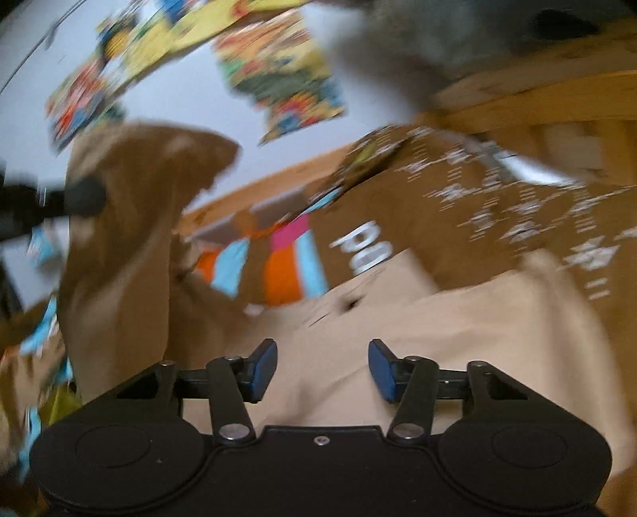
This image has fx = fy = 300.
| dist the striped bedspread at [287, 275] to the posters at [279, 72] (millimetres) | 578 |
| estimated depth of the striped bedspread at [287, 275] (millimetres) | 496 |
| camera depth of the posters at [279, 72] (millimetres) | 664 |
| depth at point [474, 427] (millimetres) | 53 |
